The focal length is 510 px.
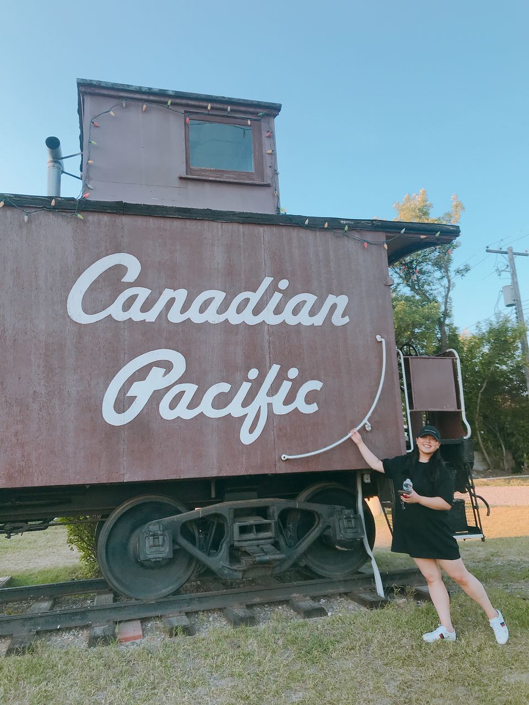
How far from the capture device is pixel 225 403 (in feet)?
15.4

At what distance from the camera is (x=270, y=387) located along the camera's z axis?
15.9 feet

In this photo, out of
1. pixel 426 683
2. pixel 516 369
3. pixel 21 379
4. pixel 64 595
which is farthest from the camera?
pixel 516 369

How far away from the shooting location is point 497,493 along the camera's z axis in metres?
14.4

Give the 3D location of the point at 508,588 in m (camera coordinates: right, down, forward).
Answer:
(2.44, 2.36, 5.14)

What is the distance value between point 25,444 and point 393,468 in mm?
3000

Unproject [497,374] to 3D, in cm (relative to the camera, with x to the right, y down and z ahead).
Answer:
(980, 94, 2164)

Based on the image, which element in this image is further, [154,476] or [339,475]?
[339,475]

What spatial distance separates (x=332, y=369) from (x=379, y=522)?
6.34 m

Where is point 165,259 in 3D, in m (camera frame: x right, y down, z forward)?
(-0.92, -0.87, 4.80)

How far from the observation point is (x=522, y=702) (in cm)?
285

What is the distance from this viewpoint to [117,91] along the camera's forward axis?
613 centimetres

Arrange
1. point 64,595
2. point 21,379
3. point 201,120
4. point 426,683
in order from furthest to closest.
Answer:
1. point 201,120
2. point 64,595
3. point 21,379
4. point 426,683

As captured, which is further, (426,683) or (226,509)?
(226,509)

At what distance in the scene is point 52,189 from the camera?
6523mm

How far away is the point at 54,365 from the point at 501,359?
20.7 metres

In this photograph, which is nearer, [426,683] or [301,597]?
[426,683]

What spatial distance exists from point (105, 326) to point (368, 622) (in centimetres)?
326

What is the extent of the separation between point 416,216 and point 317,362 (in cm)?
1971

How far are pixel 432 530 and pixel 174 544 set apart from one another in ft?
7.46

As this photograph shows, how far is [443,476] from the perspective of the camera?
390 centimetres

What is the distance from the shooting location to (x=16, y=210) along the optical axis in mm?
4480

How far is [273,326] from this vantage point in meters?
4.97
